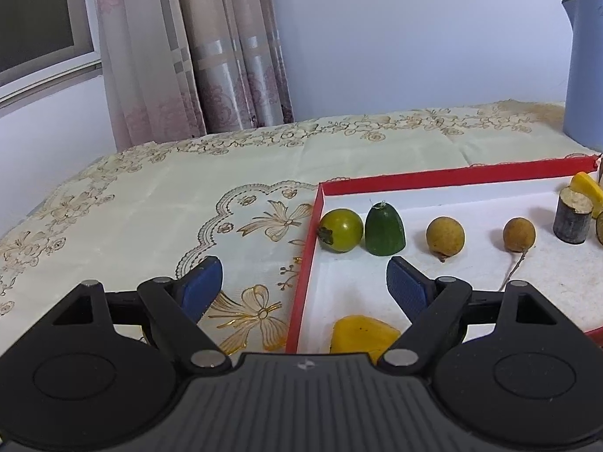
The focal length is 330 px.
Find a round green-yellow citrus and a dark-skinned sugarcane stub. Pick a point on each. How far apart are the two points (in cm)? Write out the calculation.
Round green-yellow citrus: at (342, 231), depth ~ 24.5 cm
Dark-skinned sugarcane stub: at (573, 219), depth ~ 19.7 cm
Offset across the image ~ 18.6 cm
Depth offset = 24.5 - 19.7 = 4.8 cm
Straight-line distance = sqrt(offset across the image**2 + depth offset**2) = sqrt(18.6**2 + 4.8**2) = 19.2 cm
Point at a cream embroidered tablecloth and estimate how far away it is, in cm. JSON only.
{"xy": [153, 189], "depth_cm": 43.2}
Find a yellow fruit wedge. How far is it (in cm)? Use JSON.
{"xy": [362, 334], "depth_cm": 15.9}
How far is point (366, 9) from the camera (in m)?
1.058
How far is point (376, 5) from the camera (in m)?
1.035
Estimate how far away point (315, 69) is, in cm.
124.5
